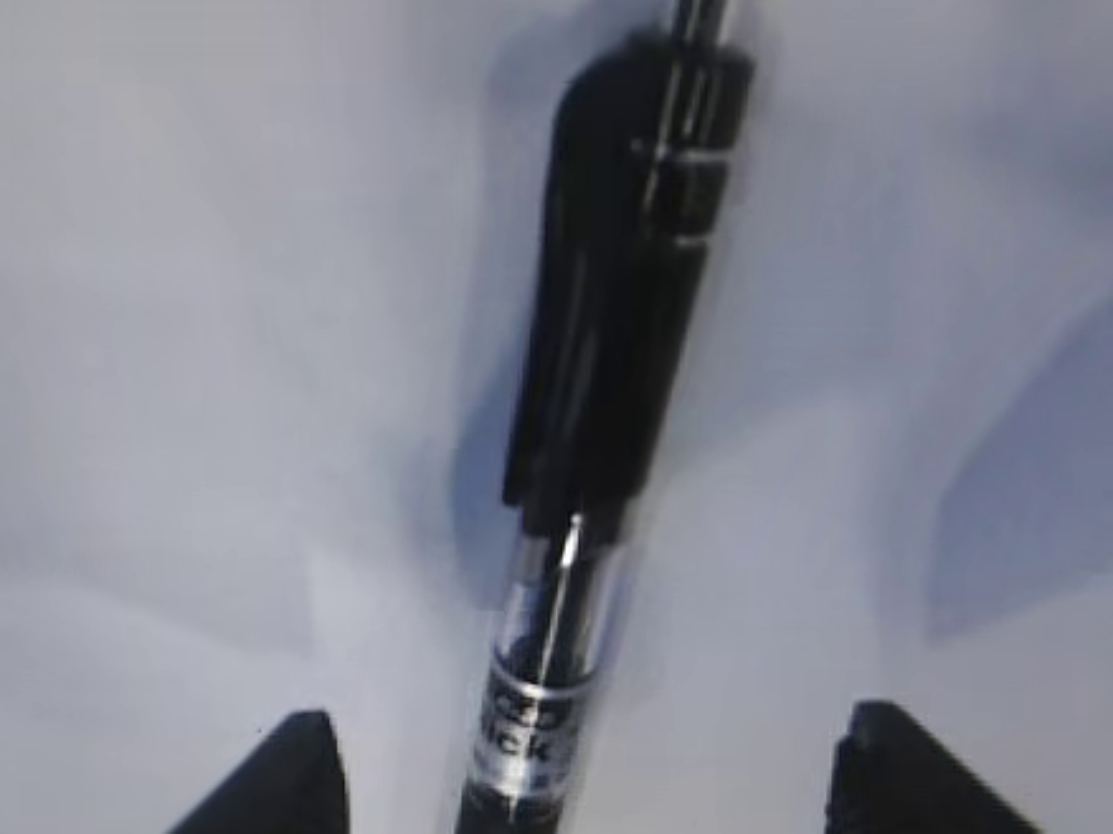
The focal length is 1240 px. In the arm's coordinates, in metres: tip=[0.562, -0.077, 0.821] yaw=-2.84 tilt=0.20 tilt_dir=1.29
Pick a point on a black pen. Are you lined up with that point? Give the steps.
Black pen: pixel (584, 508)
Going straight down, the gripper lands at: (589, 652)
Gap right in the picture ≈ -0.001 m
Gap up in the picture ≈ 0.018 m
Picture right, in the arm's axes = (cos(yaw), sin(yaw)) = (cos(-2.84), sin(-2.84)) = (-0.955, -0.297)
Picture up, in the arm's axes = (-sin(yaw), cos(yaw)) = (0.297, -0.955)
Move = gap right × picture right + gap up × picture up = -0.001 × (-0.955, -0.297) + 0.018 × (0.297, -0.955) = (0.006, -0.017) m
Goal = tip + move = (0.562, -0.077) + (0.006, -0.017) = (0.568, -0.094) m
Length of the move = √(0.006² + (-0.017)²) = 0.018 m
Lined up (within 0.02 m)? 0.018 < 0.02, so yes
